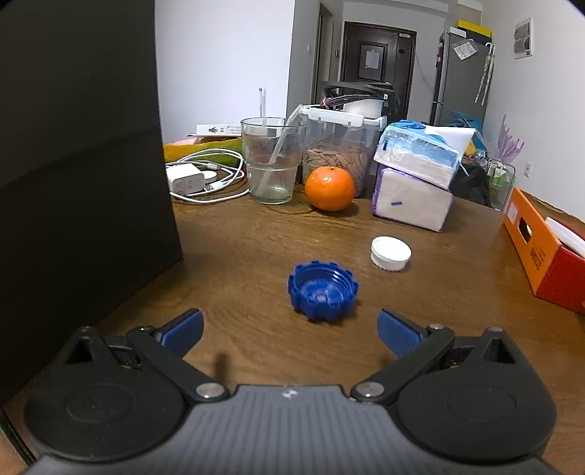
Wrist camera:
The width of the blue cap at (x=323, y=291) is 5.4 cm.
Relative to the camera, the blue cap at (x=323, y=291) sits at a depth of 21.8 cm.
